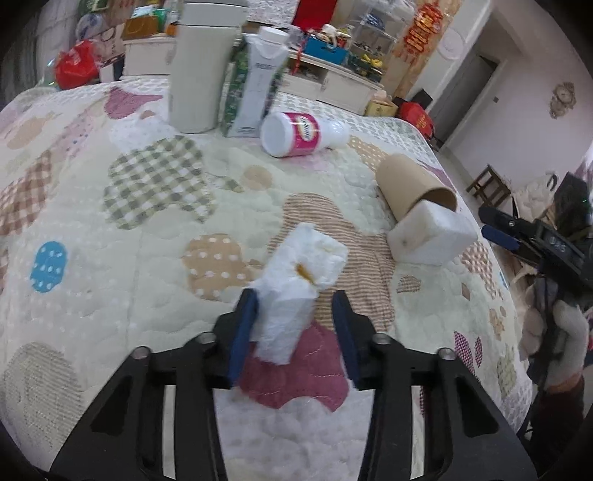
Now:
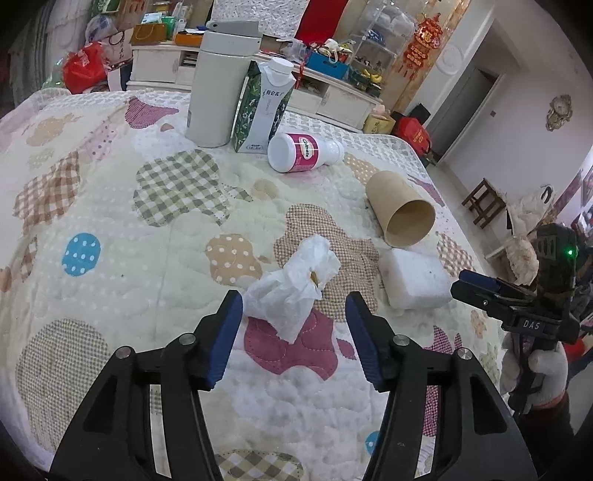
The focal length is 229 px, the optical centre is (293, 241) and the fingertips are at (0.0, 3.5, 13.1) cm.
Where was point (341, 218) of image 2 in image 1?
[349, 209]
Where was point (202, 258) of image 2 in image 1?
[179, 266]
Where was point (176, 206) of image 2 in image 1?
[150, 203]
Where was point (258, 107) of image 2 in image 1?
[247, 84]
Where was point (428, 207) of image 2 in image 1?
[451, 196]
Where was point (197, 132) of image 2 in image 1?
[180, 117]
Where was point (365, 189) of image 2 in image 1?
[375, 175]
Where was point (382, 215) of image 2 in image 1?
[397, 205]
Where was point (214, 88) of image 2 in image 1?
[196, 65]
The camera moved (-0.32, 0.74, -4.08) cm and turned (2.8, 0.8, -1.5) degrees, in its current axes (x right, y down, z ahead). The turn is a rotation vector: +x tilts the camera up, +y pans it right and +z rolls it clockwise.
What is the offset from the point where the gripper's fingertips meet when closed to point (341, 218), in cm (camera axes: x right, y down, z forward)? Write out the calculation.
Match in image 1: (349, 209)
Lens distortion: small
Without the rotation = (349, 209) rotated by (-2.8, -0.8, 1.5) degrees = (346, 222)
Parallax in x = 346 − 341 = 5 px, too small to triangulate
Estimated depth ≈ 25.6 cm
Right of the camera ≈ 5.5 cm
Down from the camera ≈ -2.7 cm
From the fingertips = (right, down, depth) − fingertips = (5.5, -2.7, 25.6) − (0.0, 3.5, 13.1) = (5.5, -6.2, 12.5) cm
If I closed now, would that point be between the fingertips? no
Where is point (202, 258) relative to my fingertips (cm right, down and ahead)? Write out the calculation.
Match in image 1: (179, 266)
Lens distortion: too large to triangulate
Estimated depth ≈ 17.3 cm
Right of the camera ≈ -7.3 cm
Down from the camera ≈ 1.3 cm
From the fingertips = (right, down, depth) − fingertips = (-7.3, 1.3, 17.3) − (0.0, 3.5, 13.1) = (-7.3, -2.2, 4.2) cm
If I closed now, would that point be between the fingertips? no
